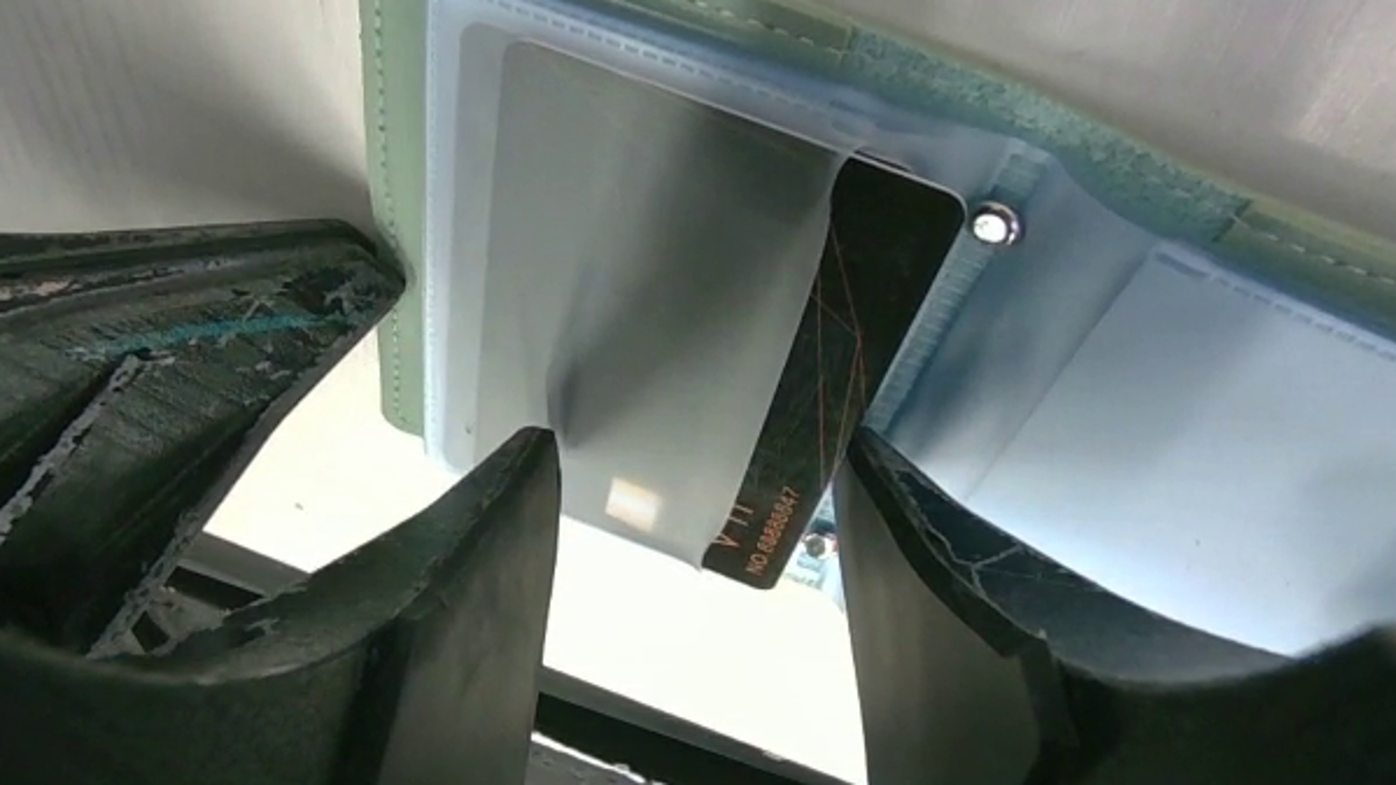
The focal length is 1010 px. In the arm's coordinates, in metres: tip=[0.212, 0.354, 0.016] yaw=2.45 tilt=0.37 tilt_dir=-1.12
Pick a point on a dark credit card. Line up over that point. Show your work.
Dark credit card: at (896, 217)
Where the gripper would land: (692, 445)
Error right in the image ~ 0.023 m
Error up in the image ~ 0.045 m
Image right, in the arm's axes = (cos(yaw), sin(yaw)) = (cos(2.45), sin(2.45)) = (-0.770, 0.638)
Image up, in the arm's axes = (-sin(yaw), cos(yaw)) = (-0.638, -0.770)
Move = error right * image right + error up * image up = 0.023 * (-0.770, 0.638) + 0.045 * (-0.638, -0.770) = (-0.046, -0.020) m
New position = tip + move = (0.212, 0.354) + (-0.046, -0.020) = (0.166, 0.334) m
Length of the move = sqrt((-0.046)**2 + (-0.020)**2) = 0.050 m
Lined up to begin with (within 0.02 m)? 0.050 >= 0.02, so no
